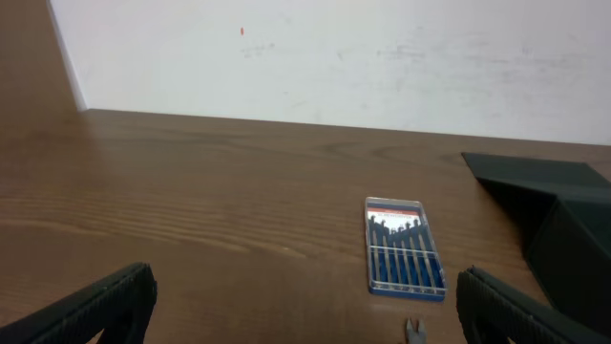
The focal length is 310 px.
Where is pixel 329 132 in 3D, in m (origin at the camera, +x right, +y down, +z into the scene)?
(0.041, -0.077, 0.592)

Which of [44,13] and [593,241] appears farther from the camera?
[44,13]

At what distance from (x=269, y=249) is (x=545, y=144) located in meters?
0.541

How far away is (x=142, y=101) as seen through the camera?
2.118 ft

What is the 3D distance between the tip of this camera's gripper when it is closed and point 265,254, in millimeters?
241

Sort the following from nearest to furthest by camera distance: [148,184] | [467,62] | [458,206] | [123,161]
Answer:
[458,206]
[148,184]
[123,161]
[467,62]

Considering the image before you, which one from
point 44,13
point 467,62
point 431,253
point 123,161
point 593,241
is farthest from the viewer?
point 44,13

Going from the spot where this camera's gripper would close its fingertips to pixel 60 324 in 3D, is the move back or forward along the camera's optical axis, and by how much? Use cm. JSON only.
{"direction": "back", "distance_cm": 3.4}

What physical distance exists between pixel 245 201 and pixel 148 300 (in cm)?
31.3

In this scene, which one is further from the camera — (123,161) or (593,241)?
(123,161)

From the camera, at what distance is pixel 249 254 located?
32.6cm

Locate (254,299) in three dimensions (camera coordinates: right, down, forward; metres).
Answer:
(-0.049, 0.114, 0.279)

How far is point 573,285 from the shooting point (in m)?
0.253

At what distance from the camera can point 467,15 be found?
48.1 centimetres

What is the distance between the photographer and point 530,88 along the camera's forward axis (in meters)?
0.524

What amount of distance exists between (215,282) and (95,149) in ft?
1.250

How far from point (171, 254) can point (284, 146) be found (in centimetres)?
27.2

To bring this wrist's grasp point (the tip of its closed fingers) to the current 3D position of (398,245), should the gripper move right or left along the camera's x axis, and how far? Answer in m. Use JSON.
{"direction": "right", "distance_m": 0.095}

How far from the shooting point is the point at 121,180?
441 millimetres

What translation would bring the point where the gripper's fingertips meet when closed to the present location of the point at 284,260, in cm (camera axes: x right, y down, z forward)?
(-2.4, 5.6, 22.5)

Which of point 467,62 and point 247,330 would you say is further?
point 467,62

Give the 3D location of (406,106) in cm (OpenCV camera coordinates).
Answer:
(18.0, -12.2, 57.0)

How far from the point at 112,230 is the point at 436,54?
0.538m

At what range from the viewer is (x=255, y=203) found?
1.313 ft

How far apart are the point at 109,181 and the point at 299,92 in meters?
0.345

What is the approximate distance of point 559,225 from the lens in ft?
0.902

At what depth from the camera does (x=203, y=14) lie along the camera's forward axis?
21.13 inches
